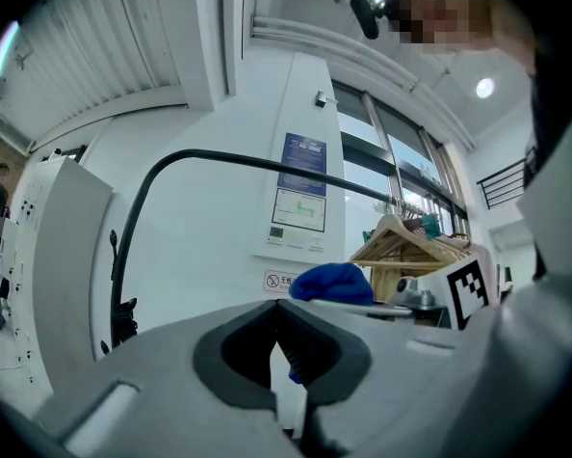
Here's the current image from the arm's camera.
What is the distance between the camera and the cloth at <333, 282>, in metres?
0.14 m

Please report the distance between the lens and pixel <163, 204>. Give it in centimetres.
68 cm

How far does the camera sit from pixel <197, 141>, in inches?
32 in

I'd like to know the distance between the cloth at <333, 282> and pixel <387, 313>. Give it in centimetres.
6 cm

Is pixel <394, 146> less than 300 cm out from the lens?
yep

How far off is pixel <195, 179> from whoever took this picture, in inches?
30 in

